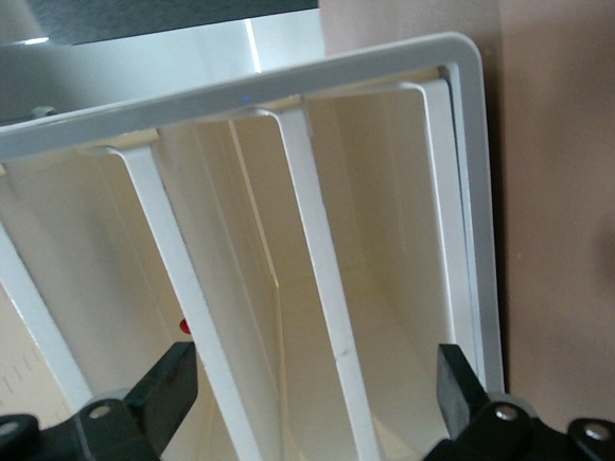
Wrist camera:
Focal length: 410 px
To have my jaws aim straight at the lowest drawer fronts at (319, 269), which way in my camera view: up or down?
Up.
7 centimetres forward along the gripper axis — would that still leave it short of the lowest drawer fronts at (319, 269)? (yes/no)
No.
